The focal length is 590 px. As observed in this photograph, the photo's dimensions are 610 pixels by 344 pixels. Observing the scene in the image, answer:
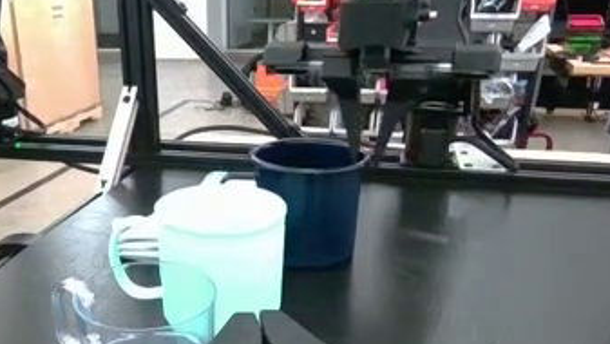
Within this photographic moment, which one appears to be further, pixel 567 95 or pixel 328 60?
pixel 567 95

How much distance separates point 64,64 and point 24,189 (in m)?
0.827

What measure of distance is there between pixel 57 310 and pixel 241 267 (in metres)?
0.159

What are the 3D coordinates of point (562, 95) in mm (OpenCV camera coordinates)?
(1284, -378, 3318)

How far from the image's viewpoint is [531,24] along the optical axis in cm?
224.2

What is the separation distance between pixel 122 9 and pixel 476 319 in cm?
53.9

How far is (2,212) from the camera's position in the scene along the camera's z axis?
275.1 cm

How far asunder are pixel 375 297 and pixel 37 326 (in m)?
0.257

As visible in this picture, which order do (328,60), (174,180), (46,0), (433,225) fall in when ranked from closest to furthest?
(328,60)
(433,225)
(174,180)
(46,0)

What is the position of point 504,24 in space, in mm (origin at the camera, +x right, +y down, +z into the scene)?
(670, -502, 2240)

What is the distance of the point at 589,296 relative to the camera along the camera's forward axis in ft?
1.592

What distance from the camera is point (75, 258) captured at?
0.500 metres

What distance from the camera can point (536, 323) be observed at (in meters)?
0.443

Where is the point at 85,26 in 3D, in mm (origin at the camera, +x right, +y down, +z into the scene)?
(-1350, -905, 3545)

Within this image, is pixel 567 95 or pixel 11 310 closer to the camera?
pixel 11 310

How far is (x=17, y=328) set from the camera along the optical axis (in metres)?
0.388

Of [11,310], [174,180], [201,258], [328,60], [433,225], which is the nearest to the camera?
[201,258]

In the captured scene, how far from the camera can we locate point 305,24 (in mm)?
2521

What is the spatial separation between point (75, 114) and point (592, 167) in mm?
3290

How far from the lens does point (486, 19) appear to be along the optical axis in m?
2.237

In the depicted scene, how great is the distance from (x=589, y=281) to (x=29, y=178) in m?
3.311

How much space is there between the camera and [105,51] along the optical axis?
3.879 meters

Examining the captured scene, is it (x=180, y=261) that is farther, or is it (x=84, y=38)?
(x=84, y=38)
